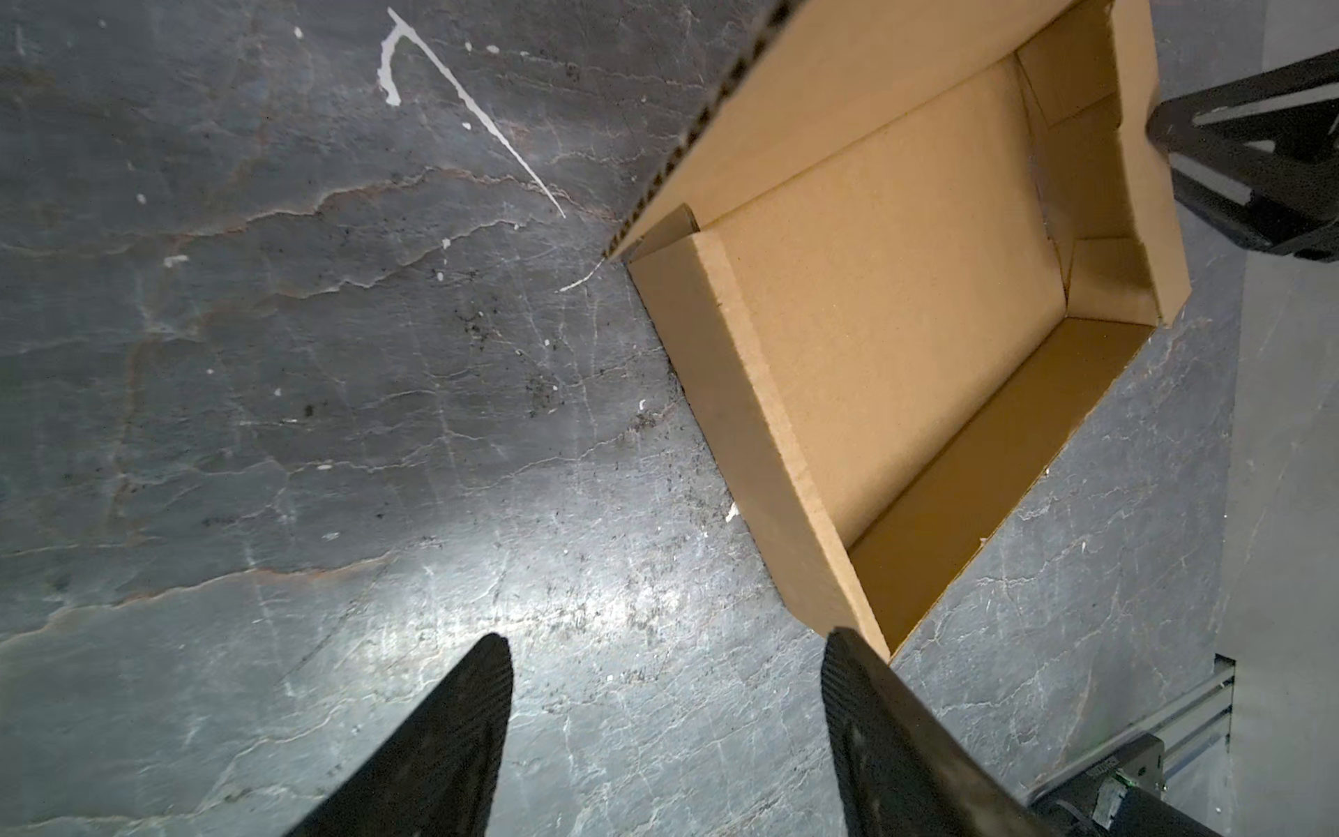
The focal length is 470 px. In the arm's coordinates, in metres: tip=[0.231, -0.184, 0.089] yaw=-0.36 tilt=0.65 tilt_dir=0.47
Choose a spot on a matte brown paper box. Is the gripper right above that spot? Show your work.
Matte brown paper box: pixel (899, 236)
Where the gripper would land: (560, 551)
Gap right in the image ≈ 0.169 m
Gap up in the image ≈ 0.125 m
Image right, in the arm's axes = (cos(yaw), sin(yaw)) = (cos(-0.36), sin(-0.36)) = (0.936, -0.352)
Image up, in the arm's axes = (-sin(yaw), cos(yaw)) = (0.352, 0.936)
Move = gap right * image right + gap up * image up = 0.169 * (0.936, -0.352) + 0.125 * (0.352, 0.936) = (0.202, 0.058) m
New position = tip + move = (0.231, -0.184) + (0.202, 0.058) = (0.433, -0.126) m
Distance to move = sqrt(0.202^2 + 0.058^2) = 0.210 m
Lined up (within 0.02 m)? 0.210 >= 0.02, so no
